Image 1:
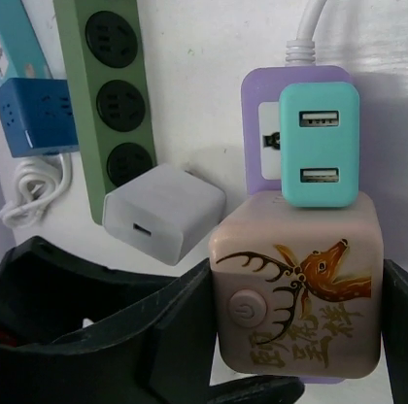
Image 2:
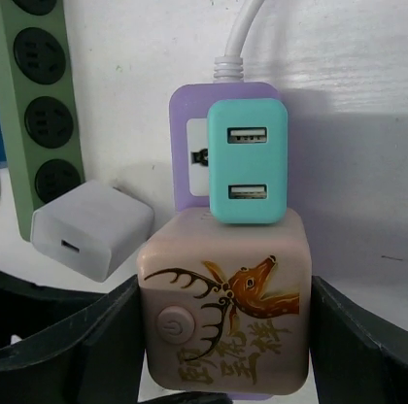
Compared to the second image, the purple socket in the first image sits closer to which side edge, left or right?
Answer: right
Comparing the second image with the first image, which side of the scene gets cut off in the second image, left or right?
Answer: left
